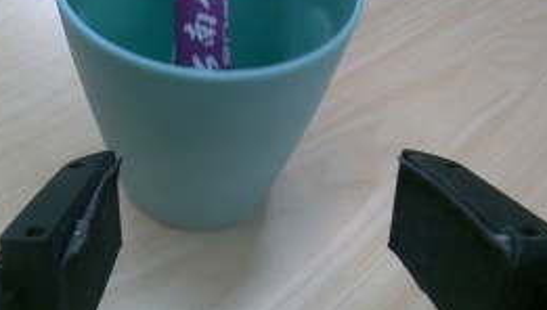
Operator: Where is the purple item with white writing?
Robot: The purple item is inside the teal cup.
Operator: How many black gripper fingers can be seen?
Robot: Two gripper fingers.
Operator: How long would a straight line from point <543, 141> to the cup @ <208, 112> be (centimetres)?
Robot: Approx. 20.8 centimetres.
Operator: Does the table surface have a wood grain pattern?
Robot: Yes, the surface shows a light wood grain pattern.
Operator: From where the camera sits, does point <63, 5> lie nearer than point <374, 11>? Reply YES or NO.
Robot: YES.
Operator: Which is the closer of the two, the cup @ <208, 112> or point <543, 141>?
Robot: The cup @ <208, 112>.
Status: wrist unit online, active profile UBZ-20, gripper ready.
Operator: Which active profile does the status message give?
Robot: UBZ-20
